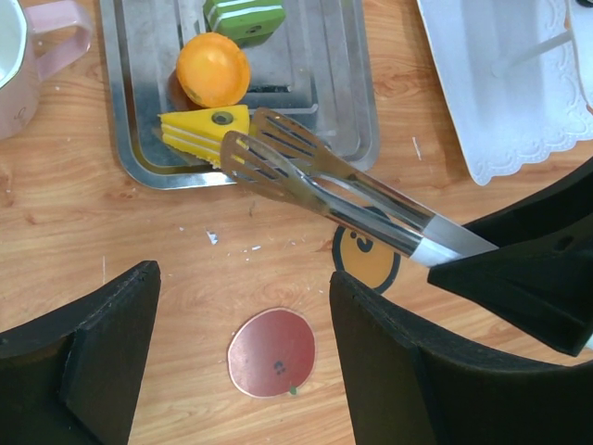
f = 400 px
between the orange ball located at (213, 68) and the yellow wedge located at (203, 130), the one closer to the fingertips is the yellow wedge.
To line up with the steel tray located at (327, 83), the gripper should sidestep right.
